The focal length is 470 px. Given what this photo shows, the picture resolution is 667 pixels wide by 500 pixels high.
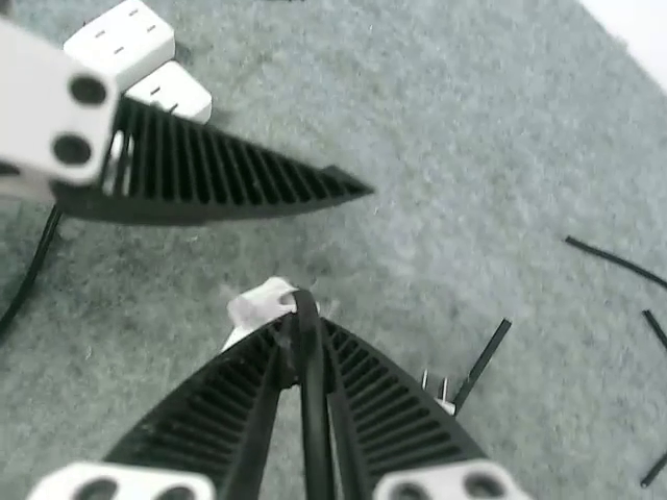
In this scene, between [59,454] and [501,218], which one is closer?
[59,454]

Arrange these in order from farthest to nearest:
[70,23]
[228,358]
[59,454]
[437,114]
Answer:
[437,114] > [70,23] > [59,454] > [228,358]

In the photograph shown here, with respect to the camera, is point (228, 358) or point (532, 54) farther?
point (532, 54)

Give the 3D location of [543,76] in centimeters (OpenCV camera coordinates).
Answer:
(14.5, -12.6, 34.1)

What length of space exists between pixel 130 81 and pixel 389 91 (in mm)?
148

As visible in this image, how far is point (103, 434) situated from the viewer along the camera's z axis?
0.20 m

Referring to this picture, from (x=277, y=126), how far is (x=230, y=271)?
88 mm

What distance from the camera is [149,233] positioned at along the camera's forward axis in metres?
0.23

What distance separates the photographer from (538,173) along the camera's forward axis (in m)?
0.31

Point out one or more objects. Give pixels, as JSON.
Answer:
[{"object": "white plug", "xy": [258, 307]}]

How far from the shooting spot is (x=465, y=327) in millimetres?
264

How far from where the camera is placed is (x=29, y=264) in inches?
8.30

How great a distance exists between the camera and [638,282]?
31.5cm

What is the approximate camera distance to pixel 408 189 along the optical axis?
27.9cm

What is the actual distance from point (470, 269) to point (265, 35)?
0.18 meters

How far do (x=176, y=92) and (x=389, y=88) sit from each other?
0.423ft

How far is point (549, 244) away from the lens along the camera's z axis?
11.82 inches

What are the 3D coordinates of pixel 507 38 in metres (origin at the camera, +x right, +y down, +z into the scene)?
(0.118, -0.153, 0.341)
